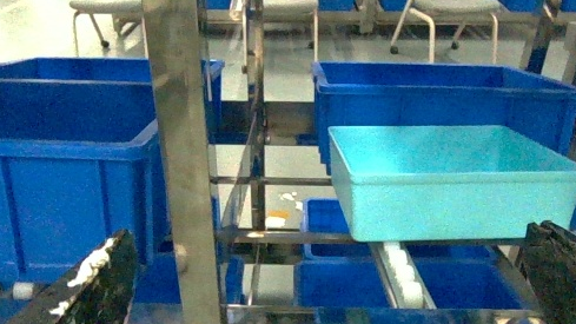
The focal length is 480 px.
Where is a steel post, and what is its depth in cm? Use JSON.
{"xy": [183, 173], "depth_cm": 40.0}
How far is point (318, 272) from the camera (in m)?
1.047
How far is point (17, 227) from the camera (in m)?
0.510
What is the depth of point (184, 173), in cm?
40.0
